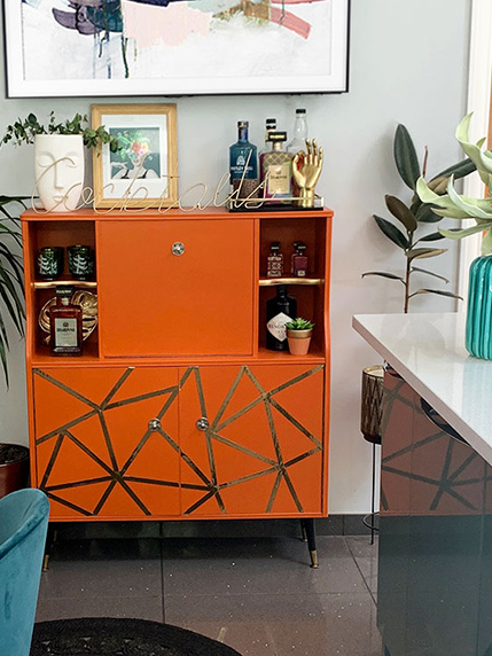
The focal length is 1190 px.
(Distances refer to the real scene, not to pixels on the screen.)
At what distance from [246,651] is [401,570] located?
2.27ft

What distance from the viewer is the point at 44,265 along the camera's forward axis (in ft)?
13.3

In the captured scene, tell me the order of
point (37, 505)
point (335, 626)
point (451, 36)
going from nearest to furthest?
point (37, 505), point (335, 626), point (451, 36)

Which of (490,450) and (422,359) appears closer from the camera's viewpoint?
(490,450)

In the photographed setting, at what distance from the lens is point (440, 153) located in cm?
428

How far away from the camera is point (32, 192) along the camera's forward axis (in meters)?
4.19

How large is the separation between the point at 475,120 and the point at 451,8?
404 millimetres

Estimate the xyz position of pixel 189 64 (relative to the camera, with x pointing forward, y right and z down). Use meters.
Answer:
(4.09, -0.19, -0.88)

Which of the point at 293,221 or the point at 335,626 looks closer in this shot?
the point at 335,626

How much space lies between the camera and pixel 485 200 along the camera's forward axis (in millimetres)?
2518

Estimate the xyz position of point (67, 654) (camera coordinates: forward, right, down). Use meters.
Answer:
(3.31, -0.51, 0.93)

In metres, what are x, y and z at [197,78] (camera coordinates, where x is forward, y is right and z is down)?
(4.09, -0.17, -0.84)

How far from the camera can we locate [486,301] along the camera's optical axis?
256 centimetres

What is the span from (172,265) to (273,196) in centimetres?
41

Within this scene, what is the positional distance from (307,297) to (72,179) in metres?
0.94

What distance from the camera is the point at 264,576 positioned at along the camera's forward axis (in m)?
3.96

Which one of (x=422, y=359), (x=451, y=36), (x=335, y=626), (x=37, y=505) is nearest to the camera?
(x=37, y=505)

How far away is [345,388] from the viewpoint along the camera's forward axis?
14.3ft

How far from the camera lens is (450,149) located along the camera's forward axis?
4290 mm

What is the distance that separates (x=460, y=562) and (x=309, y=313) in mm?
2001

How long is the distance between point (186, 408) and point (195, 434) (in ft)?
0.30

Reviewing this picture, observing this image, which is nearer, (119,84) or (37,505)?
(37,505)

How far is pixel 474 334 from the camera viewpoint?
2.61 meters
